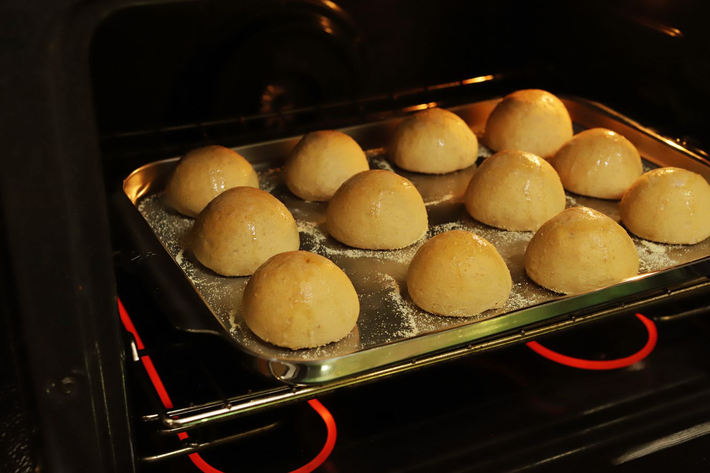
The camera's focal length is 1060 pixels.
Planning a pinch grasp on the bread roll at pixel (300, 301): how wide is it? Round it.
=> About 7 centimeters
Please determine how far apart the bread roll at pixel (300, 301) and the oven rack at pixel (302, 119) are. Round it.
=> About 34 centimeters
